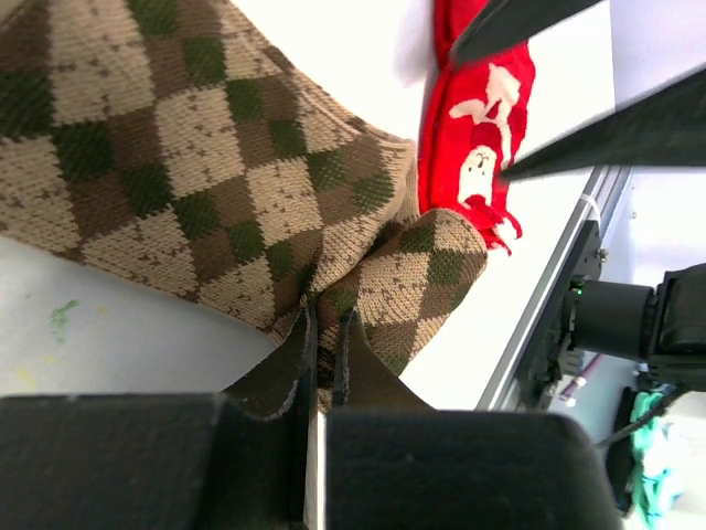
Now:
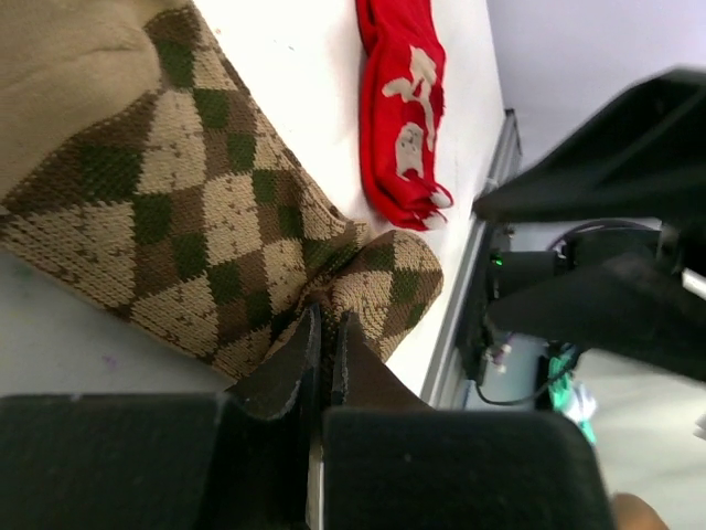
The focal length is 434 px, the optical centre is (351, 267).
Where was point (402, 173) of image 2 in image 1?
[464, 200]
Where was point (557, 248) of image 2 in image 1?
[653, 286]
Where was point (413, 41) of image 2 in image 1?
[494, 59]
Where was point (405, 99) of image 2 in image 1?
[477, 121]
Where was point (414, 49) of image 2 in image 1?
[494, 67]
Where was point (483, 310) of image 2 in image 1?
[553, 344]
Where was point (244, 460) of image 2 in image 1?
on the gripper
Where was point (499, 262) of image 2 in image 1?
[579, 291]
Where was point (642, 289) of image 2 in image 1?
out of view
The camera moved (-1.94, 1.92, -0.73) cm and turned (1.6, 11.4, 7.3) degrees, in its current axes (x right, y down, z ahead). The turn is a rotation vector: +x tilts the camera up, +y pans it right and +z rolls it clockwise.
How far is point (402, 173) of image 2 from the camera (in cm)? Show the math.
Same point in image 1: (464, 200)
Lens distortion: small
Without the rotation = (464, 200) rotated by (-1.6, -11.4, -7.3) degrees = (367, 206)
Shift in x = 367 - 402 = -35 px
Pixels from centre = 367 - 351 = 16 px
Depth = (focal length × move right - pixels from centre × move ahead) / shift = (434 × (-1.94) - 16 × (-0.73)) / (-35) = (-841.96 - (-11.68)) / (-35) = -830.28 / (-35) = 23.7 cm
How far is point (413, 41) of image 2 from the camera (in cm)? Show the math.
Same point in image 1: (494, 59)
Lens distortion: small
Without the rotation = (494, 59) rotated by (-1.6, -11.4, -7.3) degrees = (377, 71)
Shift in x = 377 - 413 = -36 px
Pixels from centre = 377 - 351 = 26 px
Depth = (focal length × move right - pixels from centre × move ahead) / shift = (434 × (-1.94) - 26 × (-0.73)) / (-36) = (-841.96 - (-18.98)) / (-36) = -822.98 / (-36) = 22.9 cm
